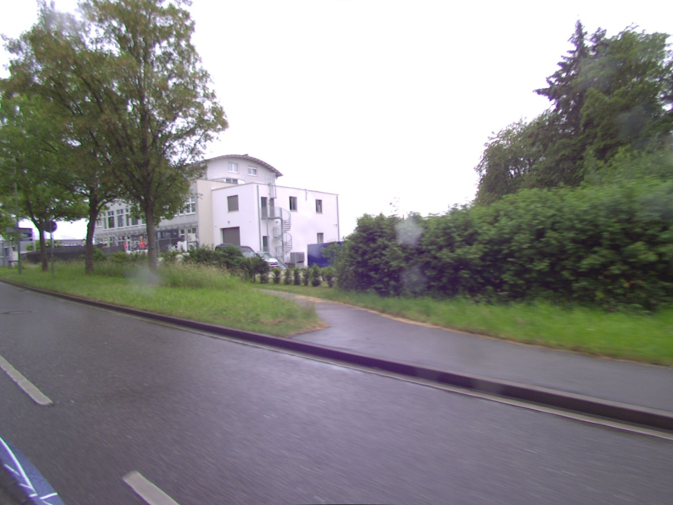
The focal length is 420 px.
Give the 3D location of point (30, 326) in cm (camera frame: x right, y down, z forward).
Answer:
(-667, 157, 934)

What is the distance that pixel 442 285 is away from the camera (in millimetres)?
10811

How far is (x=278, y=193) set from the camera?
49344 mm

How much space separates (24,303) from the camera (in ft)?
45.7

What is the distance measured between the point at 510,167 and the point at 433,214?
47711 millimetres

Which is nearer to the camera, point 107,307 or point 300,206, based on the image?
point 107,307

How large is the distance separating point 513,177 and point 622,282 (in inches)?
2035

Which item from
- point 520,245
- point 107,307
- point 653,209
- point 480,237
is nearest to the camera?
point 653,209

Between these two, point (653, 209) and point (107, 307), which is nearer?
point (653, 209)

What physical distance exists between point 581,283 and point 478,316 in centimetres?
294

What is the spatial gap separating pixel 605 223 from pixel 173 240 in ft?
159

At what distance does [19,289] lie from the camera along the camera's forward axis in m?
20.0

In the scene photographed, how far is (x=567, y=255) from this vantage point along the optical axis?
9100mm

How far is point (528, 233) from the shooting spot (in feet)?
30.1

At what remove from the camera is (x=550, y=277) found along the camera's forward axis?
921cm

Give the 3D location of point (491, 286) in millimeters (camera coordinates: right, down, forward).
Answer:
(3602, 763, 9627)

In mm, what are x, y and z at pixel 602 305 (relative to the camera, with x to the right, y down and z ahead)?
(5451, 1056, 8461)

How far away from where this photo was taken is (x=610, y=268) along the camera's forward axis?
8.44m

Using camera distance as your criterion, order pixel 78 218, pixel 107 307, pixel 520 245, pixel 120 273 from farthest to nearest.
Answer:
1. pixel 78 218
2. pixel 120 273
3. pixel 107 307
4. pixel 520 245

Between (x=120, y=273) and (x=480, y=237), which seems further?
(x=120, y=273)

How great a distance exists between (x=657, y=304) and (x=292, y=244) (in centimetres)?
4429

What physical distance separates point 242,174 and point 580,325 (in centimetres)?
6023

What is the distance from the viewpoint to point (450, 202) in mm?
11170
